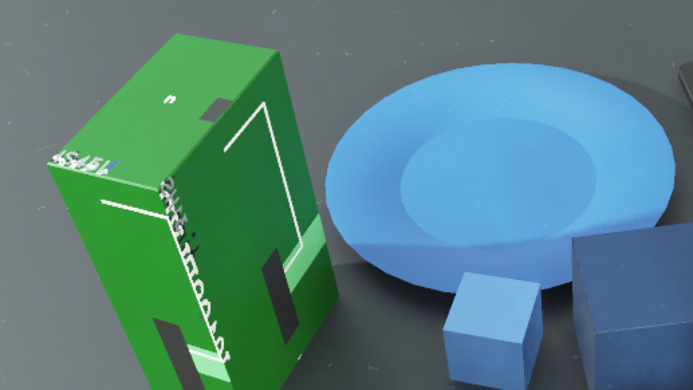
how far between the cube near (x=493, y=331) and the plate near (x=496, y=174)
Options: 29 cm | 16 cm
16 cm
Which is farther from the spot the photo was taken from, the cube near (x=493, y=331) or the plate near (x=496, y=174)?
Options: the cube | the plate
the plate
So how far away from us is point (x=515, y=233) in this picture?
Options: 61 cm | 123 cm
61 cm
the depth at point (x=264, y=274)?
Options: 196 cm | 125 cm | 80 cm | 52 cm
52 cm
